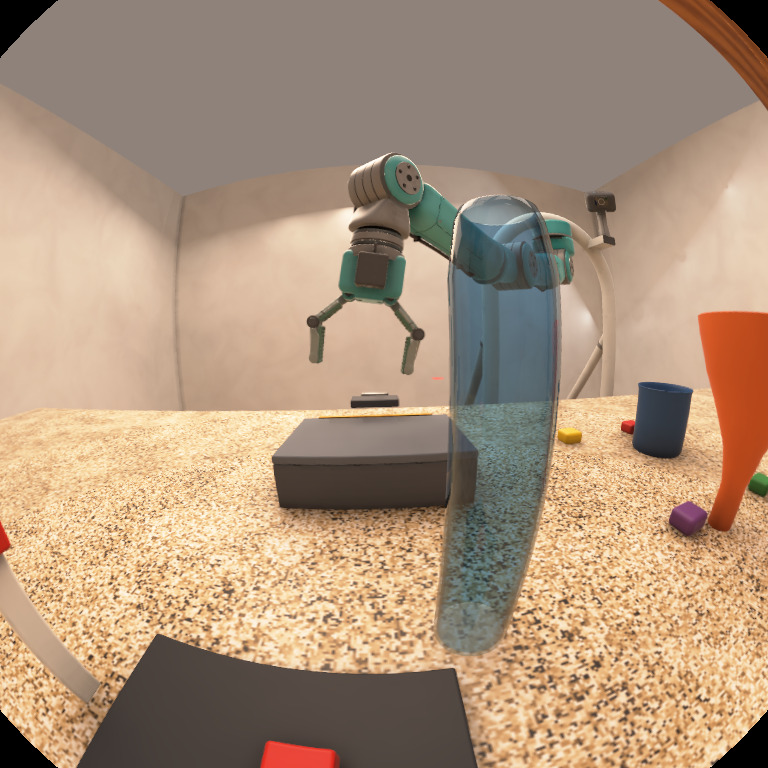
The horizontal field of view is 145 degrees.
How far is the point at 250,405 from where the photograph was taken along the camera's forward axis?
2.51m

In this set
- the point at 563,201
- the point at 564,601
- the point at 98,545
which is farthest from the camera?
the point at 563,201

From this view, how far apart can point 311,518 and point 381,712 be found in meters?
0.18

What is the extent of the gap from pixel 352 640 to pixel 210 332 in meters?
2.82

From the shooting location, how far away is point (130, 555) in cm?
15.0

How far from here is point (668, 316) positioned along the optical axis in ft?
5.24

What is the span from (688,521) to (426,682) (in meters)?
0.23

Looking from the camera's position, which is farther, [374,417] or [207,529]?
[374,417]

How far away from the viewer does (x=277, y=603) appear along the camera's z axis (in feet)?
0.46

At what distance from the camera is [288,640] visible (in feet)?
0.37

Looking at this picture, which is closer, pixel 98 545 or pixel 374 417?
pixel 98 545

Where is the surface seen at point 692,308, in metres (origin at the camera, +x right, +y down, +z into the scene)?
(2.236, -0.547, 1.334)

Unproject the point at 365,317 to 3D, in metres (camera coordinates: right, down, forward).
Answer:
(-0.150, -0.540, 2.423)

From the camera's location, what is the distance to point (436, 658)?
104mm

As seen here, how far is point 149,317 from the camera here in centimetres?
198.7

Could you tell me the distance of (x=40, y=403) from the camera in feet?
2.98

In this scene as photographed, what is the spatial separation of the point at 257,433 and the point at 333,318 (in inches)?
80.58

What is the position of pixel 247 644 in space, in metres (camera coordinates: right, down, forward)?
(-0.072, 0.137, 0.106)

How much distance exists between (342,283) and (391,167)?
14.7 centimetres

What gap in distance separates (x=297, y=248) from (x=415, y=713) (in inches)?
105.88

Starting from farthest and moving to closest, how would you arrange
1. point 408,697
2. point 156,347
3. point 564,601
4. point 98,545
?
point 156,347 → point 98,545 → point 564,601 → point 408,697

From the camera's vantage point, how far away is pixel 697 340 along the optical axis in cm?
132.3

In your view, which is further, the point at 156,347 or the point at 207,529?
the point at 156,347
